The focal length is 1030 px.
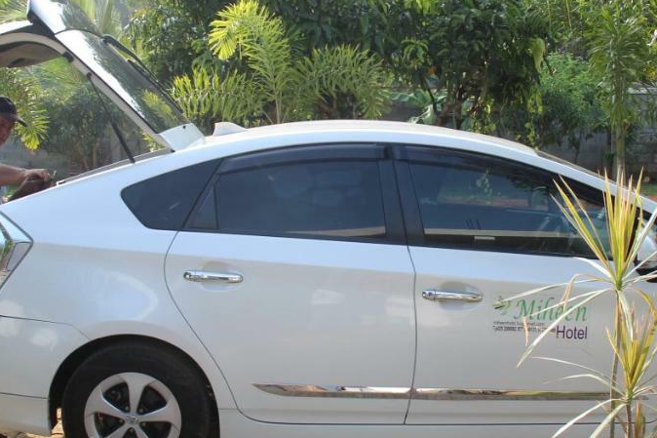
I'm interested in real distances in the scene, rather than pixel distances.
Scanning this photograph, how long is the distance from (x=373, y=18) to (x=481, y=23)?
1.15m

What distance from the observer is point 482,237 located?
16.6 ft

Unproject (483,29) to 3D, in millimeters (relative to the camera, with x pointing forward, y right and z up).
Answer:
(10513, 1576, 1912)

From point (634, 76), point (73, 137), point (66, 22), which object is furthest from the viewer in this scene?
point (73, 137)

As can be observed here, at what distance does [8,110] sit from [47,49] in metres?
0.66

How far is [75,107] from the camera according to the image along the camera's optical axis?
2285 cm

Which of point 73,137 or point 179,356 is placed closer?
point 179,356

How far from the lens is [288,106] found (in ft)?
32.2

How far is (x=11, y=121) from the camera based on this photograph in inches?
246

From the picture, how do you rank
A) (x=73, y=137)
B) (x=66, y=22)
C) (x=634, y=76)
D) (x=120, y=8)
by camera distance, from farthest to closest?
(x=120, y=8)
(x=73, y=137)
(x=634, y=76)
(x=66, y=22)

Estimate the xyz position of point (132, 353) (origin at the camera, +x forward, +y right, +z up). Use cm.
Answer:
(496, -94, -64)

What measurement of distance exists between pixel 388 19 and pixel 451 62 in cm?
83

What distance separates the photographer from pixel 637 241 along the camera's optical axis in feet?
11.2

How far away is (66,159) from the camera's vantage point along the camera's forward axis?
23568 millimetres

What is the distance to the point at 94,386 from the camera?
497 cm

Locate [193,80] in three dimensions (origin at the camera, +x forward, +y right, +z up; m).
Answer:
(10.43, -1.34, 1.38)

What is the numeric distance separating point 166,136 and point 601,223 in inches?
89.8

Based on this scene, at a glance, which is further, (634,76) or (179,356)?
(634,76)

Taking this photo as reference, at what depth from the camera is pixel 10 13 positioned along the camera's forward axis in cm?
1294

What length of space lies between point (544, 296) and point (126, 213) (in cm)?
207

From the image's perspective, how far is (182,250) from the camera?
4983mm

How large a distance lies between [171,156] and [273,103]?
483 centimetres
